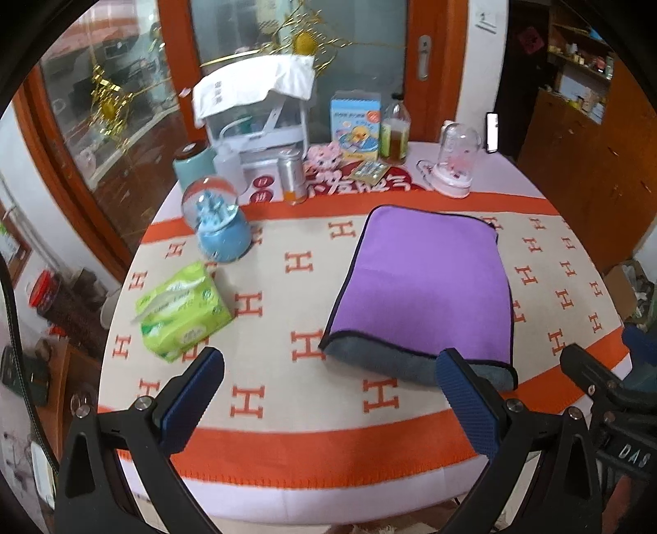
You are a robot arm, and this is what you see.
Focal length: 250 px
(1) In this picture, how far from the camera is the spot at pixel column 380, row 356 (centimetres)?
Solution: That's 30.7 centimetres.
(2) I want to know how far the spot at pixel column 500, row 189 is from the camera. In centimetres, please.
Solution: Looks like 56.1 centimetres.
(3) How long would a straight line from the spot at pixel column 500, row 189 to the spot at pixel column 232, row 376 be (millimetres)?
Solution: I'd say 774 millimetres.
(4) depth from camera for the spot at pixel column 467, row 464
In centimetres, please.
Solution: 22.1 centimetres.
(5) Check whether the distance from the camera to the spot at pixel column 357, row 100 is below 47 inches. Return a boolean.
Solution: true
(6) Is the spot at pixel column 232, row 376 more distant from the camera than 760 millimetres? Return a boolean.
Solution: false
